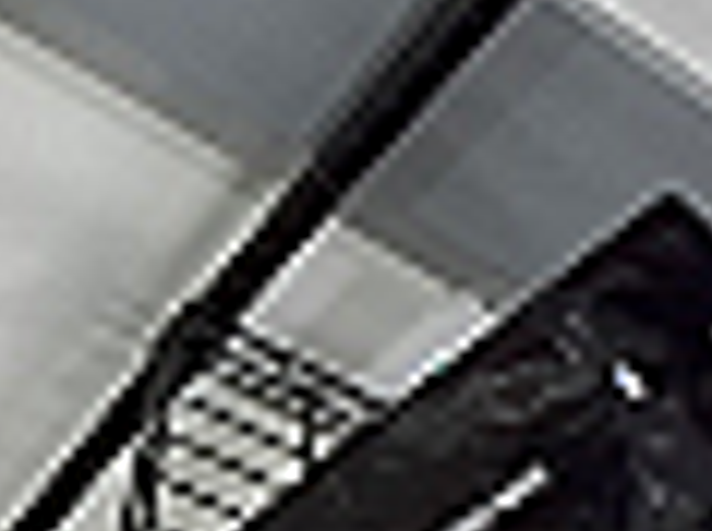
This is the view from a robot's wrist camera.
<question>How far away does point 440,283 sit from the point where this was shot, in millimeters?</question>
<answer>639 mm</answer>
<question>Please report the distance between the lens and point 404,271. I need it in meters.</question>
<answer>0.64 m</answer>
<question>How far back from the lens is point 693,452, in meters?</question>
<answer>0.36 m</answer>
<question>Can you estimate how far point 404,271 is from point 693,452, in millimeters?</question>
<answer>292 mm</answer>
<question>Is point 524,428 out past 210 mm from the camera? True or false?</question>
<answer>True</answer>
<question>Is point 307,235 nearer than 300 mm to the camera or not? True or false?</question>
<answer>False</answer>
